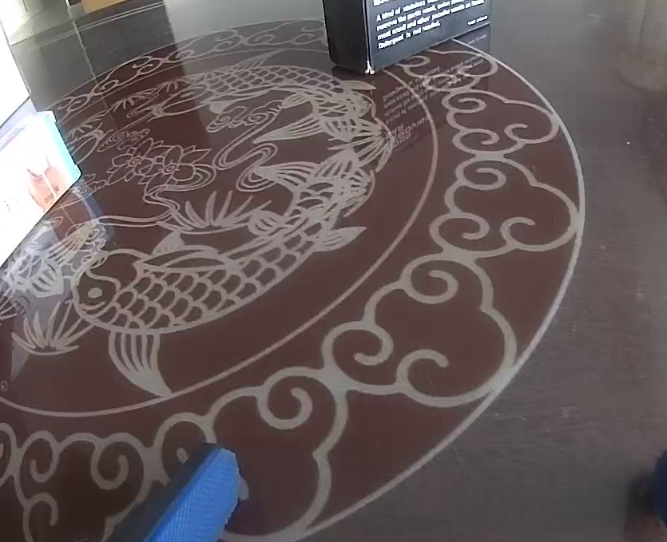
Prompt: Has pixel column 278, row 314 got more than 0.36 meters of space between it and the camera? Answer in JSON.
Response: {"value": false}

